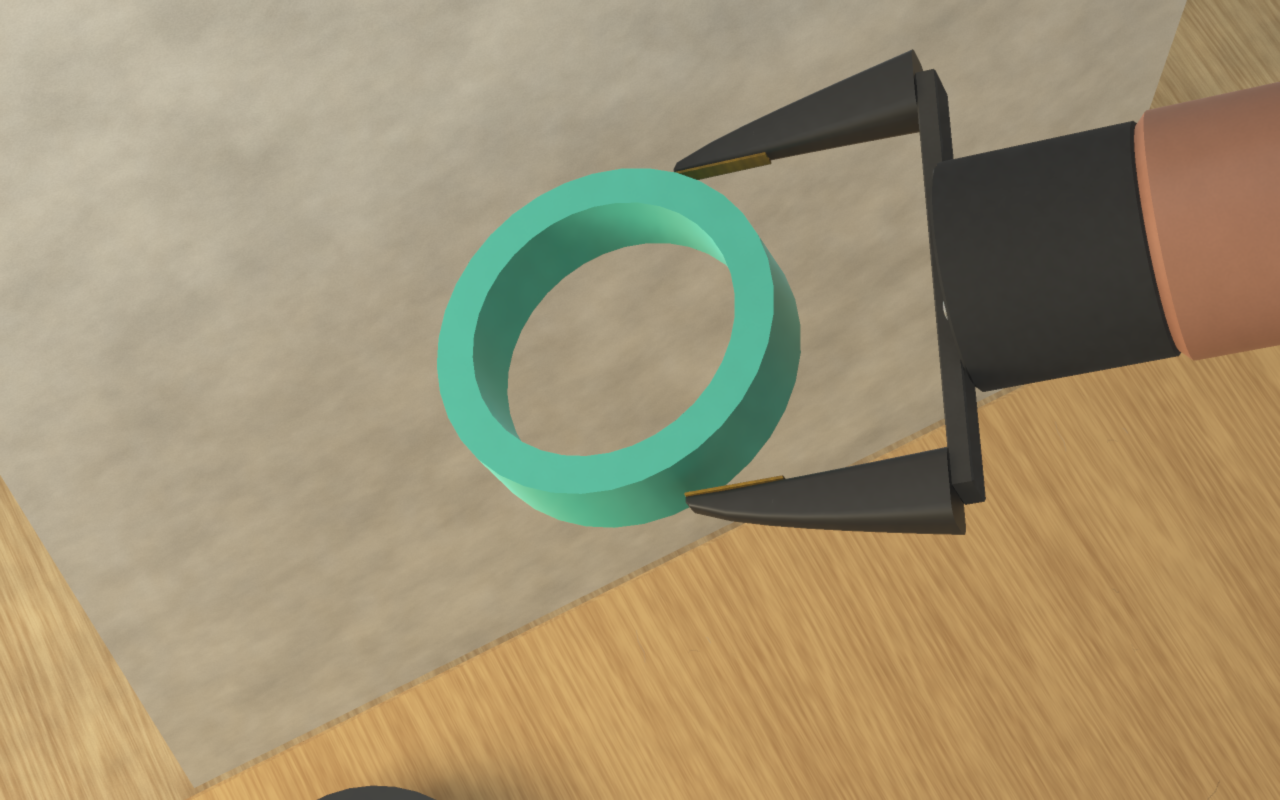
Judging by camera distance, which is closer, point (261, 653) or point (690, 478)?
point (690, 478)

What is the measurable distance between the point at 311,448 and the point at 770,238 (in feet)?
0.89

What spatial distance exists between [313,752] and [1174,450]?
36.8 cm

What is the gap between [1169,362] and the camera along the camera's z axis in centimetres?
103.6

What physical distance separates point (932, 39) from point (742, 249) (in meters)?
0.61

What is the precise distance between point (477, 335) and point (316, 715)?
0.99 metres

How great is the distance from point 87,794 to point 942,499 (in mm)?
1134

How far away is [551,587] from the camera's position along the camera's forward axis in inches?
64.92

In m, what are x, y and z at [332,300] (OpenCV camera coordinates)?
(-0.144, -0.047, 1.171)

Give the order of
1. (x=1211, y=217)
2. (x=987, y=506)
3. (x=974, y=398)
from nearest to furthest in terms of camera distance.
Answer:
(x=1211, y=217)
(x=974, y=398)
(x=987, y=506)

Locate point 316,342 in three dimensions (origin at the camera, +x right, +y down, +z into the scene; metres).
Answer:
(-0.155, -0.028, 1.198)

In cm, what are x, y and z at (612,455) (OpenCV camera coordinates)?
(-0.7, 1.5, 65.4)

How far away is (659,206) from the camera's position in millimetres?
683

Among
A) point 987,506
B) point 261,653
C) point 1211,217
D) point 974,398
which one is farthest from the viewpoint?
point 261,653

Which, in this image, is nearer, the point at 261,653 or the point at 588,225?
the point at 588,225

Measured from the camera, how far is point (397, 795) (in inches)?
36.90

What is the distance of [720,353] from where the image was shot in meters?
1.45

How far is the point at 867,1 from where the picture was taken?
3.865ft

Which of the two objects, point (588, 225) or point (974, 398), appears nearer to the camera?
point (974, 398)

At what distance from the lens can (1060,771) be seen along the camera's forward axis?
96.4 centimetres

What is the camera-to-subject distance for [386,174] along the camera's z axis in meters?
1.10

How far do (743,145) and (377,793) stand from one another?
13.89 inches

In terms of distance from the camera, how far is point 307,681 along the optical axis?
1.58 metres
